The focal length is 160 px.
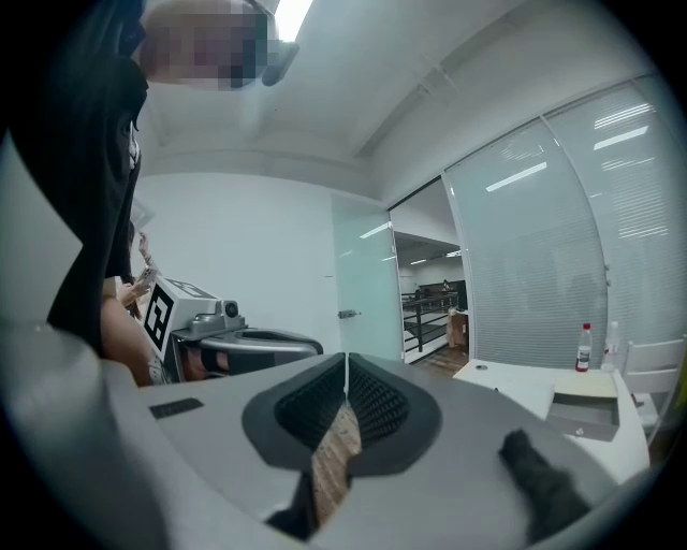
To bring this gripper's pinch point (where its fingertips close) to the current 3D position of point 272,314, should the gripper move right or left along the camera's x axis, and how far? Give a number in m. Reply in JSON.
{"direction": "left", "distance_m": 0.662}

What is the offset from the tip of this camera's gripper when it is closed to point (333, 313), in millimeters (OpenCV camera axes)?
(-113, 346, 1534)

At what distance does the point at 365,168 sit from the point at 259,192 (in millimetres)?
1756

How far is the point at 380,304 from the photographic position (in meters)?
1.913

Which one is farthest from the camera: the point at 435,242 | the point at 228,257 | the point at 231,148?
the point at 435,242

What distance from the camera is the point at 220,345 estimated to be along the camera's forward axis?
10.2cm

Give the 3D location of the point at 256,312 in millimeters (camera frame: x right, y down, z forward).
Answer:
(-798, 337, 1329)

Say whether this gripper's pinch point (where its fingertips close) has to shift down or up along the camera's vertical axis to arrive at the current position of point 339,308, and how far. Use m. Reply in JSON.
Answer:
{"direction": "down", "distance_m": 0.304}

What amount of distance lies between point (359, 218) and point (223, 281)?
162.6 centimetres

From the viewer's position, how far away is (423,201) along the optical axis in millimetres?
2688

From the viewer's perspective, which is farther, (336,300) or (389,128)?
(389,128)

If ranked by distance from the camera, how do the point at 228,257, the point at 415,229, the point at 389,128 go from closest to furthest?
the point at 228,257 → the point at 389,128 → the point at 415,229

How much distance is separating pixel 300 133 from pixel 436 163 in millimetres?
1904

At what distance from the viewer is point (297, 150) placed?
182.8 cm

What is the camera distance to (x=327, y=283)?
1683mm

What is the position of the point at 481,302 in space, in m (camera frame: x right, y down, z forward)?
(1.187, 0.242, 1.154)

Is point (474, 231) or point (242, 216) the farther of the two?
point (242, 216)

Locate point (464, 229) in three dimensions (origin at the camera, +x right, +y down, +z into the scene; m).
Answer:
(1.113, -0.422, 1.284)

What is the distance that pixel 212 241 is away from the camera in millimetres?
1220

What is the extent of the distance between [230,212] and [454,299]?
421.5 cm

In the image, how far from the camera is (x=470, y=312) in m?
1.229

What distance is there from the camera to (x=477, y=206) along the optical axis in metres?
1.148

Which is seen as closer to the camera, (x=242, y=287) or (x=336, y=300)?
(x=242, y=287)

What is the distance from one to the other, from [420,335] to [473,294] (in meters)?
1.692

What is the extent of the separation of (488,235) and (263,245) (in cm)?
202.5

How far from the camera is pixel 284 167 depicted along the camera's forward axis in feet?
5.595

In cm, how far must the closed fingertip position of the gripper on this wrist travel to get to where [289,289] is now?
148.7
